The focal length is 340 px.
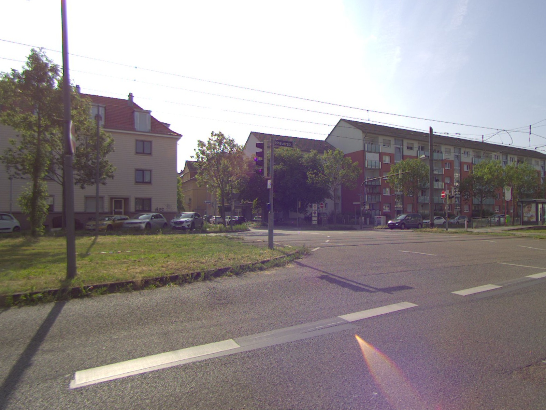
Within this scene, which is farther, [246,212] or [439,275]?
[246,212]

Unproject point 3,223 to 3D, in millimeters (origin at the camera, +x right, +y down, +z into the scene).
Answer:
(-18621, 1240, 23943)

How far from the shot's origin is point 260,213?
5291 centimetres

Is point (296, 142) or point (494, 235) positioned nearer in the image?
point (494, 235)

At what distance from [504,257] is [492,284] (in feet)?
15.4

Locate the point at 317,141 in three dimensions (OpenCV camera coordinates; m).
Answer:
(8.06, -10.92, 60.29)

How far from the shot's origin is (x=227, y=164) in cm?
3213

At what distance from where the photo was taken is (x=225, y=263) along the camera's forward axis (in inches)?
298

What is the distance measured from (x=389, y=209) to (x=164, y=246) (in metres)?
51.0

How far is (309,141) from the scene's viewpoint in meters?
59.4

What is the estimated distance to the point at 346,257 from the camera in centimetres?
970

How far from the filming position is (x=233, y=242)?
43.7 ft

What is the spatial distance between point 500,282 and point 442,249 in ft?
17.0

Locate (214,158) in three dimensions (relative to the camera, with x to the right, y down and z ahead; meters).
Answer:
(-5.70, -4.37, 33.15)

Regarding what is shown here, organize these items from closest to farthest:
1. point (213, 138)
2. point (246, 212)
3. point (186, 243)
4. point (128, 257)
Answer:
point (128, 257), point (186, 243), point (213, 138), point (246, 212)

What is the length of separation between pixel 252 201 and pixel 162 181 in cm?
1399

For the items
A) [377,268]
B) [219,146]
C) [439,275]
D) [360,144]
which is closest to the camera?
[439,275]

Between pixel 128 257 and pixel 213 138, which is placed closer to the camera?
pixel 128 257

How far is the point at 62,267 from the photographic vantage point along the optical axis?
6994 mm

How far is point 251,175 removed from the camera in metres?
43.3

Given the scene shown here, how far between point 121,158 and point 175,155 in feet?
18.2

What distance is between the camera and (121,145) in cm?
3613

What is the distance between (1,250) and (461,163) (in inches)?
2854
